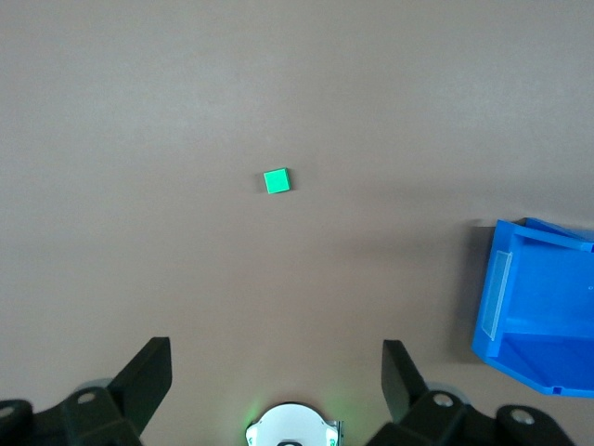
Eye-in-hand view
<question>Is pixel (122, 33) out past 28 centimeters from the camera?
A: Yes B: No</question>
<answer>A</answer>
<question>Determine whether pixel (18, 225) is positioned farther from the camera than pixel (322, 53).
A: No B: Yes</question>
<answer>B</answer>
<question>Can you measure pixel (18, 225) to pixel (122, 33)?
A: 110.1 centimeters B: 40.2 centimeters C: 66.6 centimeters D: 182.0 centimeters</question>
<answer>B</answer>
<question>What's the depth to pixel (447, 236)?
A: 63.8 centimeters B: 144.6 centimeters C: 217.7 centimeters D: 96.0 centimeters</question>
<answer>A</answer>
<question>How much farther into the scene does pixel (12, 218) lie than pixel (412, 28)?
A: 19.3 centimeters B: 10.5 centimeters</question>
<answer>B</answer>
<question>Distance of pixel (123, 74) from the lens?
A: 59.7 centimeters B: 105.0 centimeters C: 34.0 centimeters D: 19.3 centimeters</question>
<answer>A</answer>
